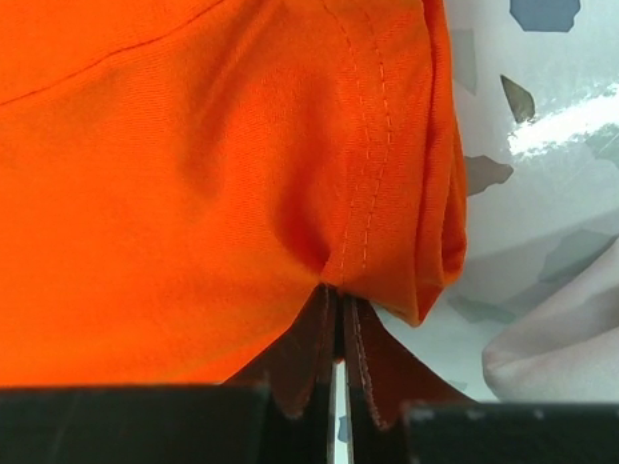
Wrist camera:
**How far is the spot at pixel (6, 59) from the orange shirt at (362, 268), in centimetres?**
approximately 10.6 cm

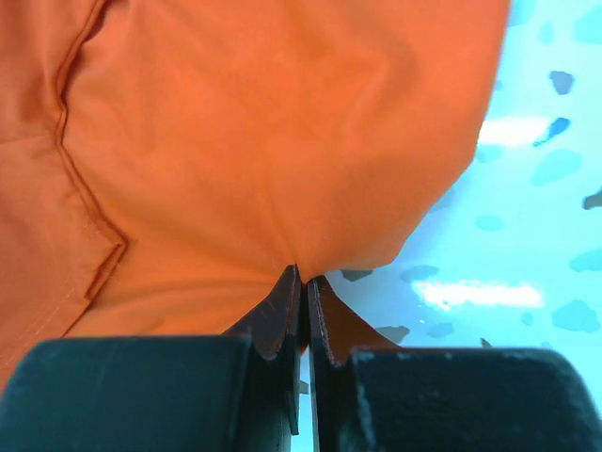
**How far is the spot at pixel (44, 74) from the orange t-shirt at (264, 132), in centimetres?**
approximately 11.5 cm

